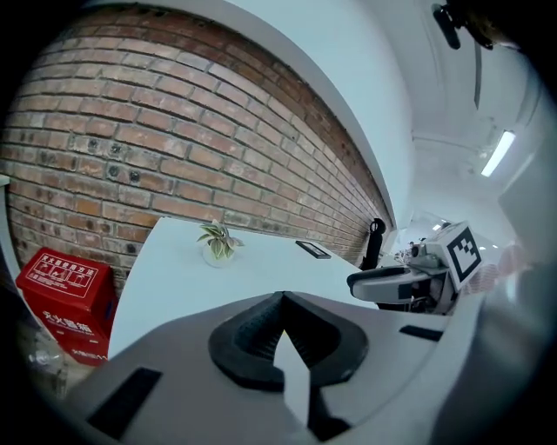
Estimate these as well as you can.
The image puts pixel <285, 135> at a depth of 47 cm.
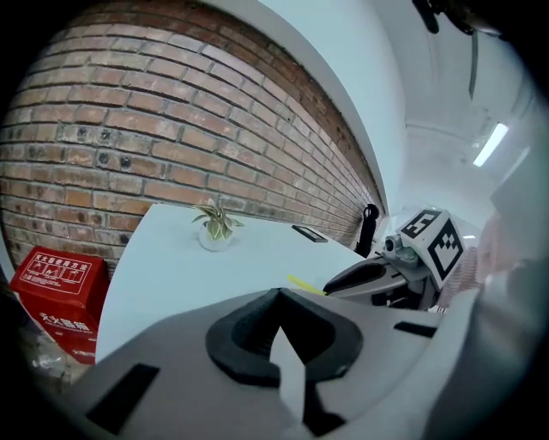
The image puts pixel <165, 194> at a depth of 32 cm.
